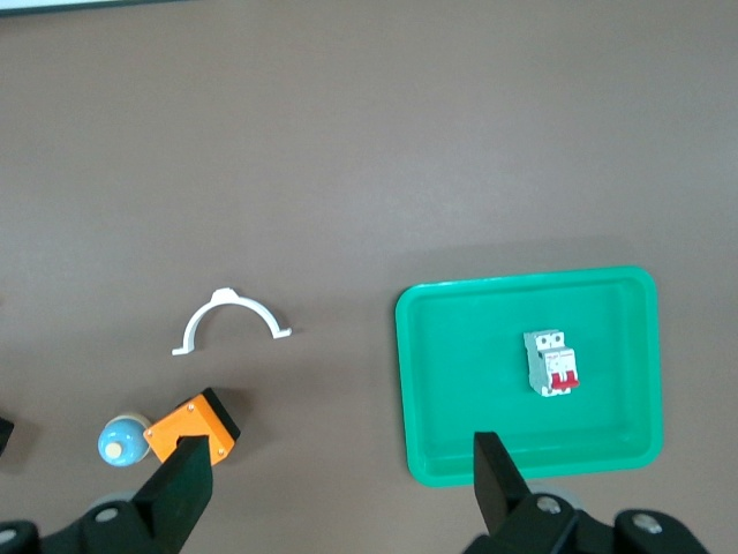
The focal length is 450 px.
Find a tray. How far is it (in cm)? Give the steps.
Position in the image: (465, 386)
Edges: (402, 388), (659, 364)
Size in the image = √((659 - 402)² + (388 - 364)²) = 258 px
True size ≈ 33.0 cm
Depth = focal length · true size / size in the image = 450 · 33.0 / 258 = 57.6 cm
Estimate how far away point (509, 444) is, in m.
0.597
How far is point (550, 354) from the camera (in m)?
0.519
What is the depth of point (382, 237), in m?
0.577
